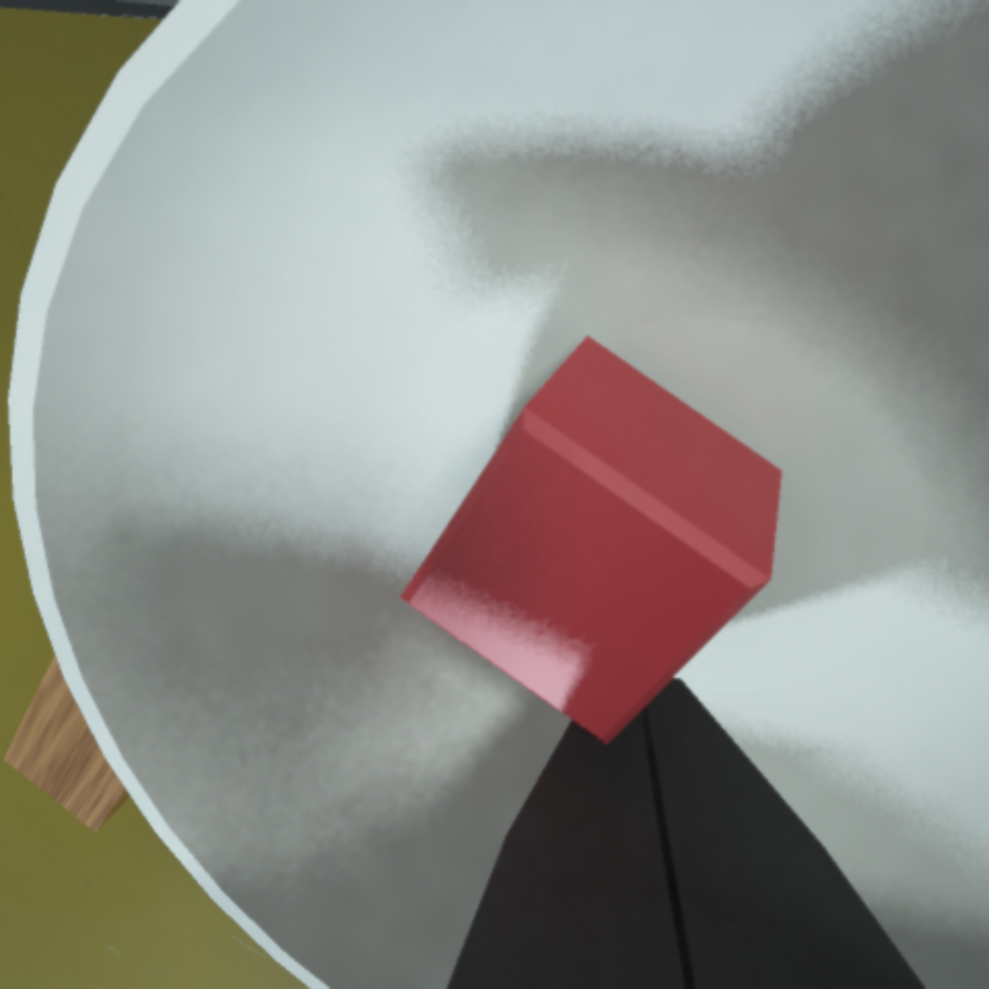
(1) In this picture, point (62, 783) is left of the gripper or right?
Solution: From what I can see, left.
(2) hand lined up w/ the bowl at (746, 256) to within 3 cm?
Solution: no
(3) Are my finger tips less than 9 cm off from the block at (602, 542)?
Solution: yes
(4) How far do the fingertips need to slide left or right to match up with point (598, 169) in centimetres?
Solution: Something like 0.8 cm left.
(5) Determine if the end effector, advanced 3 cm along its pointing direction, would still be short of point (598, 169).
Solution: no
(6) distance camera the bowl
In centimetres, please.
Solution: The camera is 9.8 cm from the bowl.
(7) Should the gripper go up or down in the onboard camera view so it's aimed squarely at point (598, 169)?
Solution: Up, toward point (598, 169).
